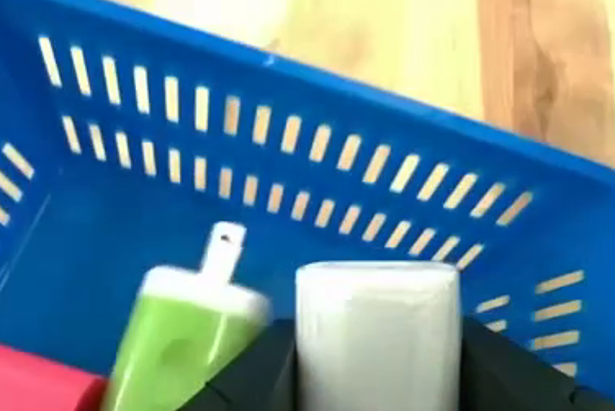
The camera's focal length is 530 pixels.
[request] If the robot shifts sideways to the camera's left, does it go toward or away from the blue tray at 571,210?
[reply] Away from.
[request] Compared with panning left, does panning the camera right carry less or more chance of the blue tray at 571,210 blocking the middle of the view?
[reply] More.
